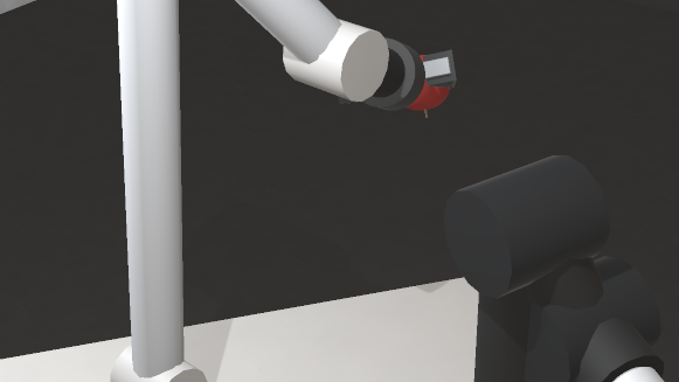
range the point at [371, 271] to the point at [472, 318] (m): 1.36
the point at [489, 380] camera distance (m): 0.90
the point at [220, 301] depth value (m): 2.64
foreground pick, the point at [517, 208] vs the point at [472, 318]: point at [517, 208]
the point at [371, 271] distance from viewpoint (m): 2.71
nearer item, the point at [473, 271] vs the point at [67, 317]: point at [473, 271]
